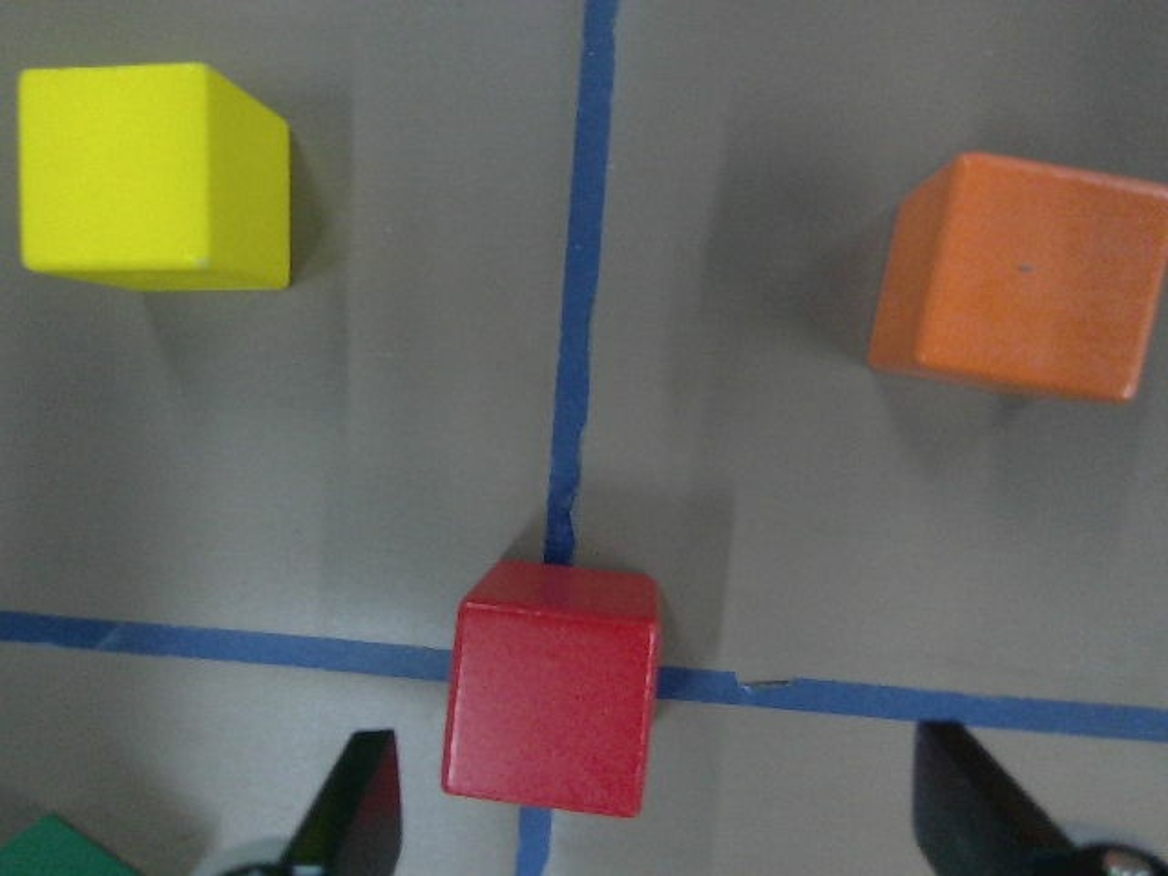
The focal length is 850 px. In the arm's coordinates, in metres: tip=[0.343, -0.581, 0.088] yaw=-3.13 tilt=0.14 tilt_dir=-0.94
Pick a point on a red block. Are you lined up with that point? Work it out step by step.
Red block: at (552, 709)
Where the gripper would land: (652, 680)
Offset right in the image ≈ -0.024 m
Offset up in the image ≈ -0.007 m
Image right, in the arm's axes = (cos(yaw), sin(yaw)) = (cos(-3.13), sin(-3.13)) = (-1.000, -0.012)
Image up, in the arm's axes = (-sin(yaw), cos(yaw)) = (0.012, -1.000)
Move = offset right × image right + offset up × image up = -0.024 × (-1.000, -0.012) + (-0.007) × (0.012, -1.000) = (0.024, 0.007) m
Target = tip + move = (0.343, -0.581) + (0.024, 0.007) = (0.367, -0.574) m
Distance to move = √(0.024² + 0.007²) = 0.025 m
Lined up (within 0.02 m)? 0.025 ≥ 0.02, so no
